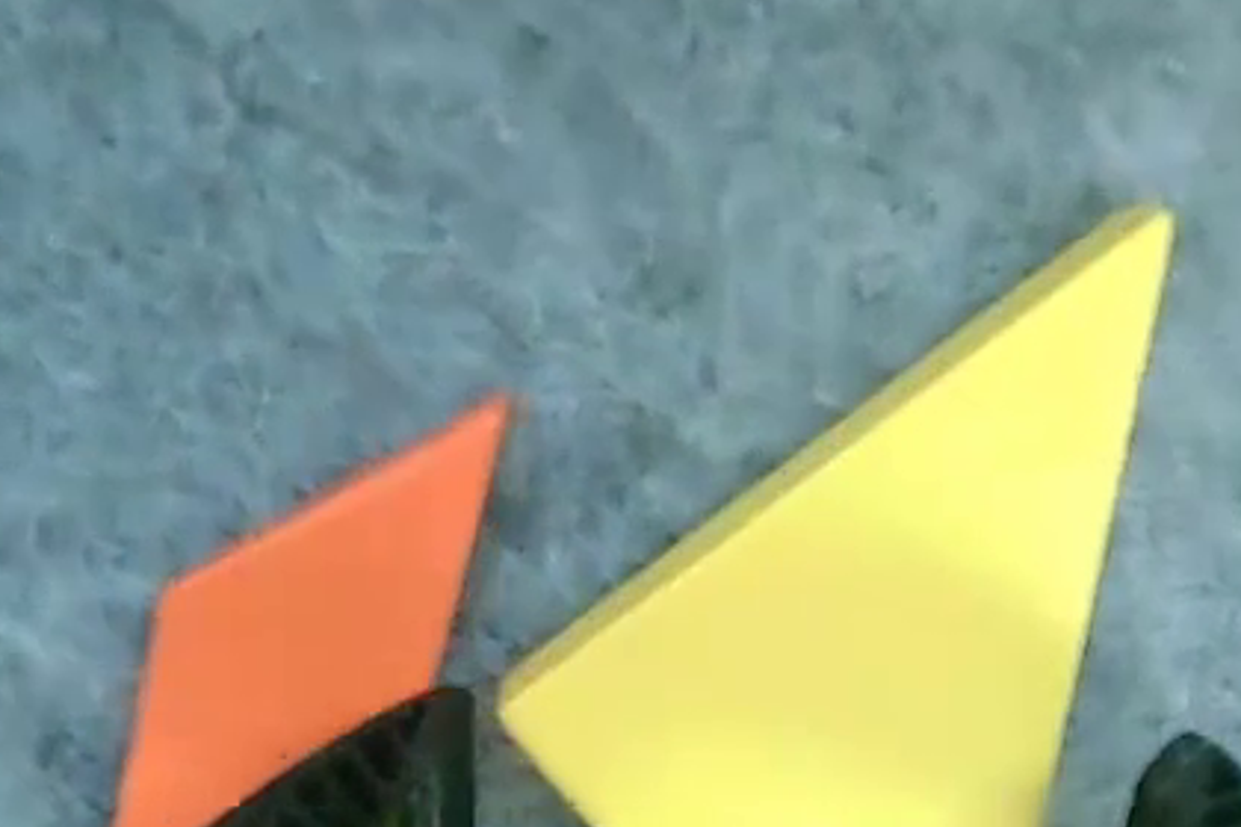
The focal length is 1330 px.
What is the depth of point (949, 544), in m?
0.112
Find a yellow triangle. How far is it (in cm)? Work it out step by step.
Pixel: (808, 713)
Opposite edges: (605, 600), (1066, 702)
Apparent size = √((1066 − 605)² + (702 − 600)²) = 472 px
Actual size ≈ 4.1 cm
Depth = focal length × actual size ÷ apparent size = 1330 × 4.1 ÷ 472 = 11.6 cm
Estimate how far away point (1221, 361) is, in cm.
11.5
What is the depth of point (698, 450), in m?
0.119
